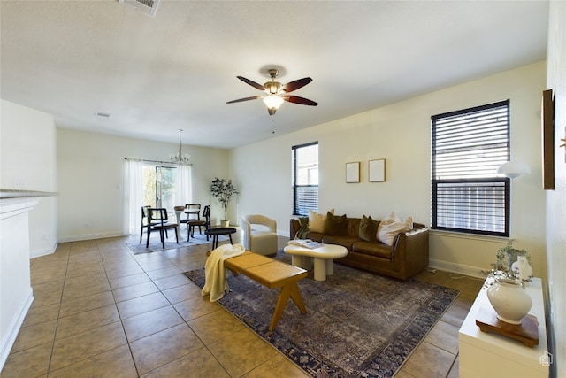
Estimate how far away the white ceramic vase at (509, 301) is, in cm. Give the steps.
Edge pixels: (488, 301), (532, 301)
Physical span ≈ 26.4 cm
Apparent span = 532 − 488 = 44 px
Focal length ≈ 230 px
Depth = focal length × physical span ÷ apparent span = 230 × 26.4 ÷ 44 = 138.0 cm
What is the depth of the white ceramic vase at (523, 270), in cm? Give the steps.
Edge pixels: (521, 255), (521, 281)
Physical span ≈ 23.5 cm
Apparent span = 281 − 255 = 26 px
Depth = focal length × physical span ÷ apparent span = 230 × 23.5 ÷ 26 = 207.9 cm
